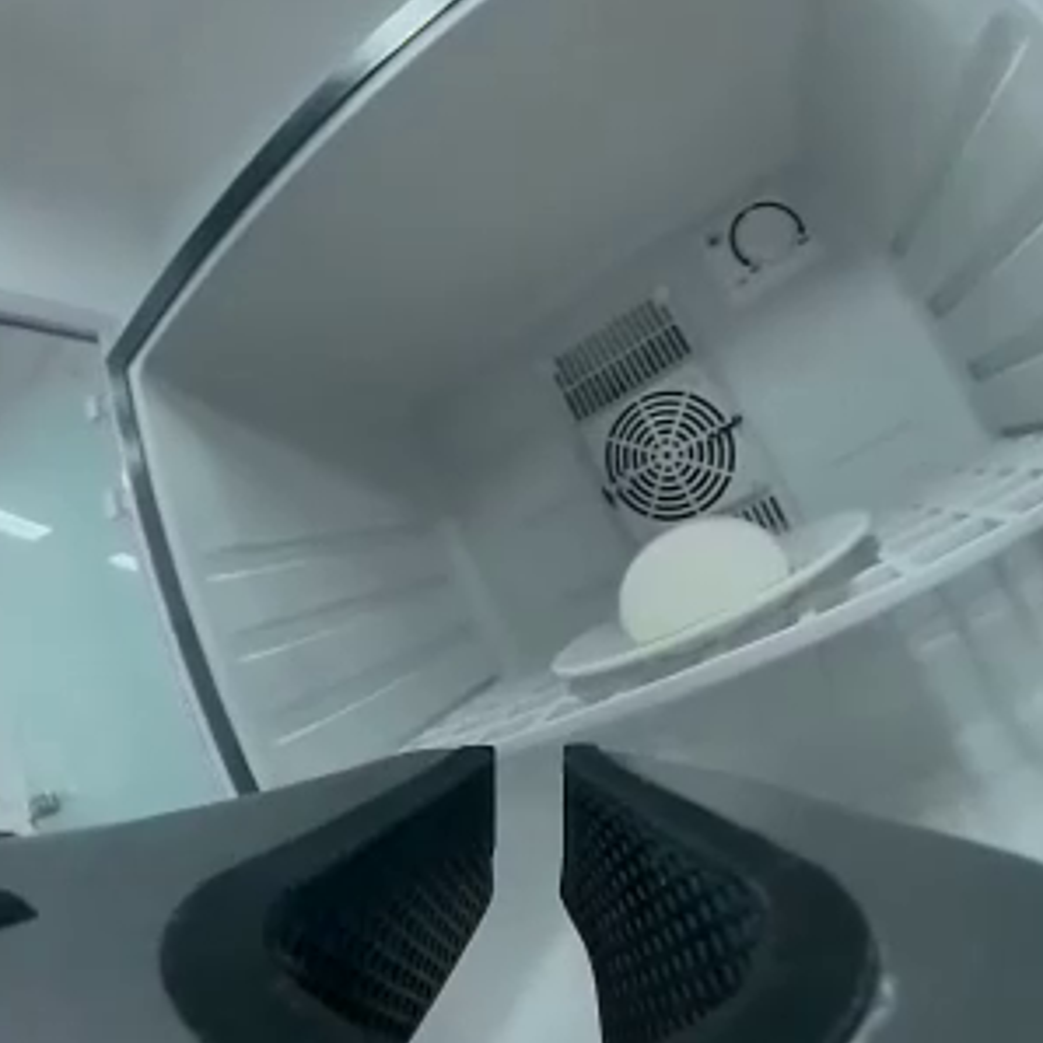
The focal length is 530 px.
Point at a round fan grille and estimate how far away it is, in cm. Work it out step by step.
Location: (673, 453)
Opposite edges: (607, 455), (733, 455)
Apparent size = 733 - 607 = 126 px
True size ≈ 7.8 cm
Distance from the camera = focal length · true size / apparent size = 530 · 7.8 / 126 = 32.8 cm
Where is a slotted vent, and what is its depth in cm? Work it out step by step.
Location: (642, 341)
Opposite edges: (563, 393), (676, 323)
Apparent size = √((676 - 563)² + (393 - 323)²) = 133 px
True size ≈ 8.8 cm
Distance from the camera = focal length · true size / apparent size = 530 · 8.8 / 133 = 35.1 cm
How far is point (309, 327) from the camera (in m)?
0.27
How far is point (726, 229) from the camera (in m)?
0.30
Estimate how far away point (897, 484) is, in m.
0.27
